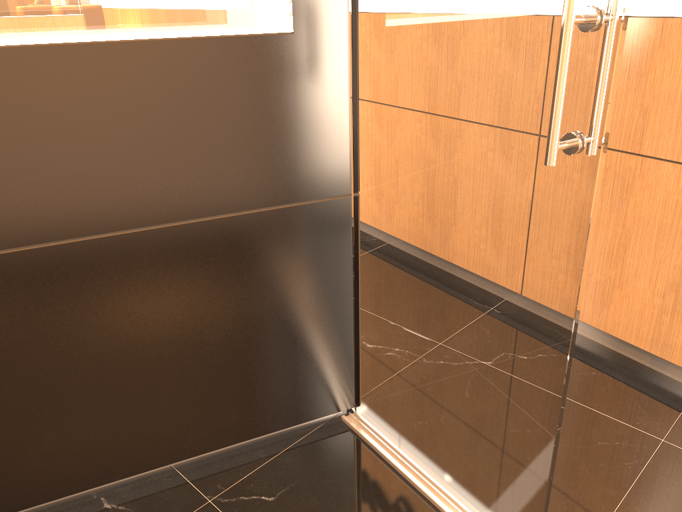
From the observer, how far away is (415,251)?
1768 millimetres

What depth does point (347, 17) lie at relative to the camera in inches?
69.2

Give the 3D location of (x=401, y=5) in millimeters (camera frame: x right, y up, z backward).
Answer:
(159, 661, -1561)

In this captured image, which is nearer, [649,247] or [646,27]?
[646,27]

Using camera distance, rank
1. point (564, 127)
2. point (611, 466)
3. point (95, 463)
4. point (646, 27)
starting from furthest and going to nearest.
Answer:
1. point (646, 27)
2. point (611, 466)
3. point (95, 463)
4. point (564, 127)

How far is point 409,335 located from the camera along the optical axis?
190cm

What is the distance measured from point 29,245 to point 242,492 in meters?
1.06

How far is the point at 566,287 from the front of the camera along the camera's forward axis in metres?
1.35

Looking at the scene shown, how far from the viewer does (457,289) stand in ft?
5.44

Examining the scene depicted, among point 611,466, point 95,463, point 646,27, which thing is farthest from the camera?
point 646,27

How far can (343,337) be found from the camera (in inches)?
86.1

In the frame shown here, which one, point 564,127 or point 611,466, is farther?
point 611,466

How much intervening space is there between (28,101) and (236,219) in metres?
0.64

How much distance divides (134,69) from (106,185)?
33 centimetres

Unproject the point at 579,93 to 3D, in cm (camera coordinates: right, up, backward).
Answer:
(49, 33, -120)

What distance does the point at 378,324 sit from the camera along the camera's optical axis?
204cm

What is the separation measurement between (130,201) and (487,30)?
106 cm

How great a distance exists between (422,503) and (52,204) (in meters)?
1.47

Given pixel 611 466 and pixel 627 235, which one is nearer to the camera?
pixel 611 466

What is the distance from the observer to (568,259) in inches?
52.2

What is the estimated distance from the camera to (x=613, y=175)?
2.49 m

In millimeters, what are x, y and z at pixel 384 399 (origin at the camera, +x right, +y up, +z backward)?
(157, -514, -2126)

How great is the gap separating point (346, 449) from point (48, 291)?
1174 millimetres
